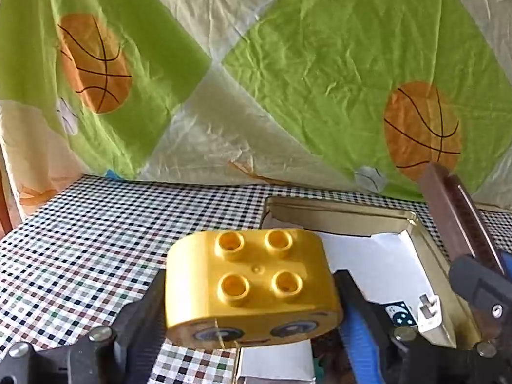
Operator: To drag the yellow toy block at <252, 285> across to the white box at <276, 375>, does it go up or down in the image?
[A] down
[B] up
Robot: A
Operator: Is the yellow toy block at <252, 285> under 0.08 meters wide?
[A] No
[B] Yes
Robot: B
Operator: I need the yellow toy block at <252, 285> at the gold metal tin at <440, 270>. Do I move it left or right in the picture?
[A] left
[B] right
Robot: B
